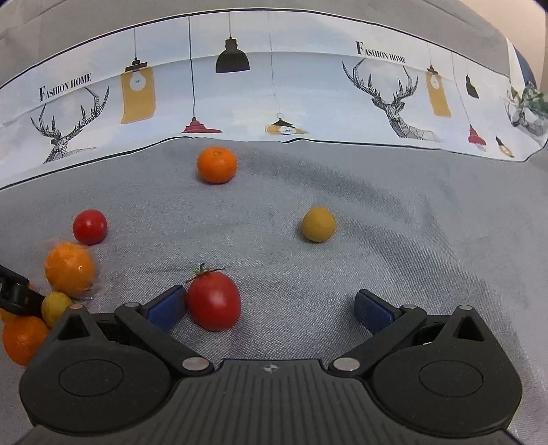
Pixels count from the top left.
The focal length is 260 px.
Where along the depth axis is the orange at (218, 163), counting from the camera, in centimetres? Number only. 23.0
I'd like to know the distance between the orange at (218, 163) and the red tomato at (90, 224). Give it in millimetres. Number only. 127
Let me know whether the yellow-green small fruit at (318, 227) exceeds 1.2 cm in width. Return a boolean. True
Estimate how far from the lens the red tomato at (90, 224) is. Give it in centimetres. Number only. 16.5
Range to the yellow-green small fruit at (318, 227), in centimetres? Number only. 18.5
